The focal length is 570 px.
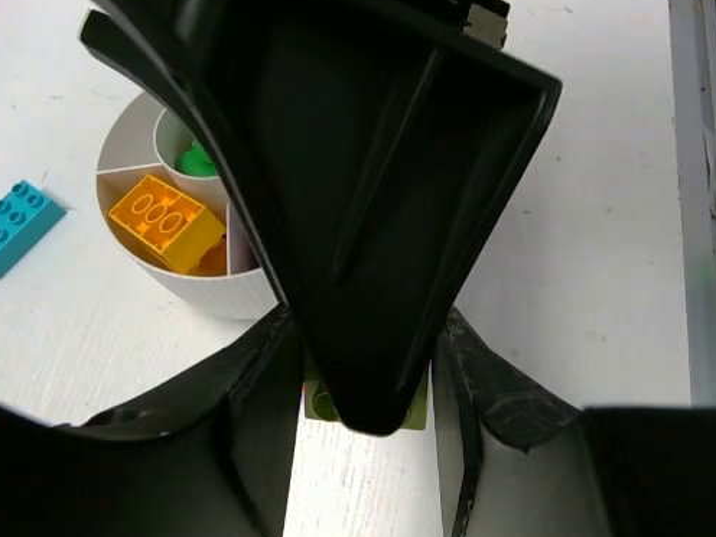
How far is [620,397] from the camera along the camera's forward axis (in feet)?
1.092

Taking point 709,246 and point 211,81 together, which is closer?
point 211,81

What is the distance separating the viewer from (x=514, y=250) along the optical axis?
376 mm

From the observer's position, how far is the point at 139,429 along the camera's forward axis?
0.068 metres

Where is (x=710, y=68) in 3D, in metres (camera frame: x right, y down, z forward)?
(0.284, -0.161, 0.433)

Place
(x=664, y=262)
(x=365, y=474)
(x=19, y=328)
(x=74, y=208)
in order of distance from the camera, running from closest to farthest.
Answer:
(x=365, y=474)
(x=664, y=262)
(x=19, y=328)
(x=74, y=208)

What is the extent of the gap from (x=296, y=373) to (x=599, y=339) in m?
0.274

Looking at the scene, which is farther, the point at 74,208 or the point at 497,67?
the point at 74,208

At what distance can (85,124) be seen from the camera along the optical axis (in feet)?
1.488

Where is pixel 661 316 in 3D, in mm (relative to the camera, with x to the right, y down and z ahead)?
(193, 31, 349)

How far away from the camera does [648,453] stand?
1.24 inches

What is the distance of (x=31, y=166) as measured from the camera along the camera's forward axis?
44.3cm

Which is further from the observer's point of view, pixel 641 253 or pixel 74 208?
pixel 74 208

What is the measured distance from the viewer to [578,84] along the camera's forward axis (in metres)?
0.425

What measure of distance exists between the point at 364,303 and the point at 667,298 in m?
0.309

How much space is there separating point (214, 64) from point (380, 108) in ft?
0.102

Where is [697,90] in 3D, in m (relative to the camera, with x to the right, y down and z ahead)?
(0.268, -0.140, 0.424)

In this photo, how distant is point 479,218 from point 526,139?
0.058 feet

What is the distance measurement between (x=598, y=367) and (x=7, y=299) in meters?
0.393

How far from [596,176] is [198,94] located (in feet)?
1.175

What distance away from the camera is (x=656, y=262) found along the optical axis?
14.29 inches

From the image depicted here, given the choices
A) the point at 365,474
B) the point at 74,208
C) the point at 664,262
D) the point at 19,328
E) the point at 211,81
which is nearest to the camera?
the point at 211,81

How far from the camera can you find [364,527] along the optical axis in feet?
1.051
